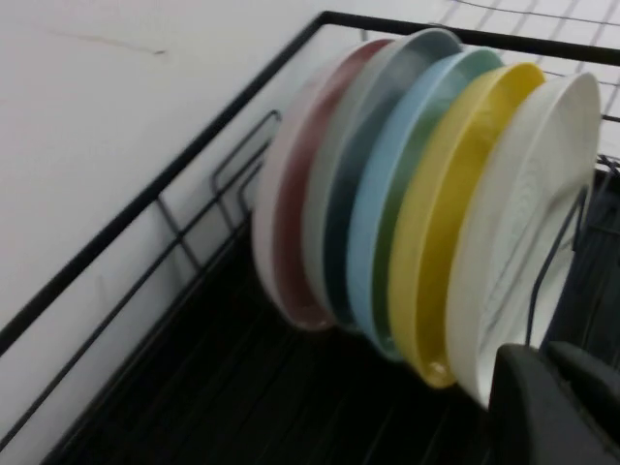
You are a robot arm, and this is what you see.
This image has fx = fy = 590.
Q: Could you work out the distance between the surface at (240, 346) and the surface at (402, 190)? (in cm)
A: Roughly 21.7 centimeters.
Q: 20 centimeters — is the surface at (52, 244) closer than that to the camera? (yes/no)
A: No.
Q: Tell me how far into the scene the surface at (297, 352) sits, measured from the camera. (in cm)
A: Roughly 45.3 centimeters.
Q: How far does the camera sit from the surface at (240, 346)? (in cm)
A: Roughly 46.6 centimeters.
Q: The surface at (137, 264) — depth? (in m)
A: Roughly 0.452 meters.
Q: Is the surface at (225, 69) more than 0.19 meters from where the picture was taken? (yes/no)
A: Yes.
